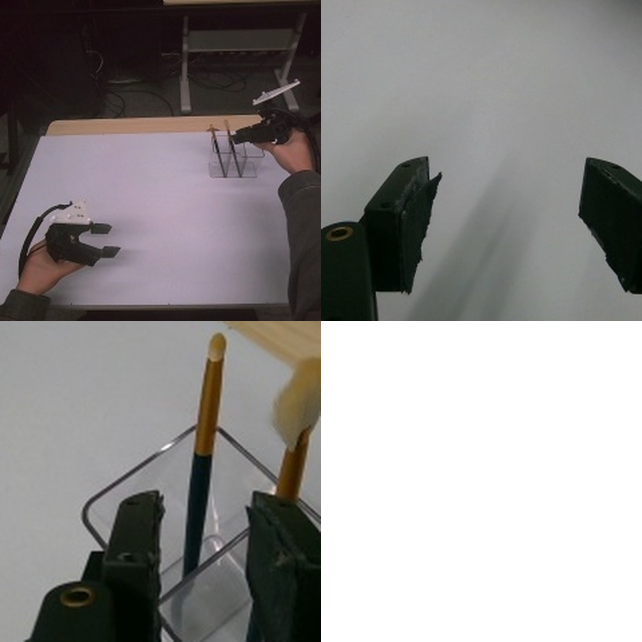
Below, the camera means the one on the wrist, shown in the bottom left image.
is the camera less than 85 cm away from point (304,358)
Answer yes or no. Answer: Yes
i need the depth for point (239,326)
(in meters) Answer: 0.374 m
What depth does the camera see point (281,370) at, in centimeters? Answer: 31.2 cm
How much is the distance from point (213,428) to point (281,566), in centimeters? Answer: 8.7 cm
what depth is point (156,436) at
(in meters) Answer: 0.291 m
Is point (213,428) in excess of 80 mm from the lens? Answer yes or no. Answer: Yes
